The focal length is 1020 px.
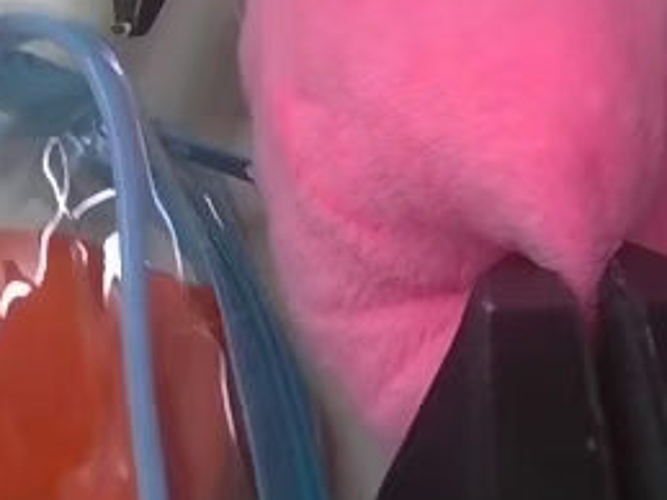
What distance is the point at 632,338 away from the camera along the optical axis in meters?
0.071

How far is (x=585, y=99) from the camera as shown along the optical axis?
8.5cm

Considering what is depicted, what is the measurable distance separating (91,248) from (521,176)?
0.266 ft

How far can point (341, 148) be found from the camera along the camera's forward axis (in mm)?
100

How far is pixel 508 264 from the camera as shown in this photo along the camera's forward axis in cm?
8.5

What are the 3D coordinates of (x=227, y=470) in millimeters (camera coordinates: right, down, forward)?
(-13, 29, 137)

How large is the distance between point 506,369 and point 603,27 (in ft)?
0.121

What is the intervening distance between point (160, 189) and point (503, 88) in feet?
0.236

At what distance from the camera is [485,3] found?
0.302ft

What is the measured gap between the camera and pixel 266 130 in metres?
0.114

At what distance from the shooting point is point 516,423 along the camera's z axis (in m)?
0.066

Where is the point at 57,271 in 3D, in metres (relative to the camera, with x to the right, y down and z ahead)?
(-0.038, 0.003, 0.146)

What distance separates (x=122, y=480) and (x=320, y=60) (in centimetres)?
6.4

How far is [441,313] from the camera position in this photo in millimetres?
98

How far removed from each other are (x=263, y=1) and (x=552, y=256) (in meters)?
0.053

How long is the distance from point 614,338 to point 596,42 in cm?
2.9

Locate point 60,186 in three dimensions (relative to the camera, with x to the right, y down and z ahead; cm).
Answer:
(-4.2, -1.0, 16.6)

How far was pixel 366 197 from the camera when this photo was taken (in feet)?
0.321
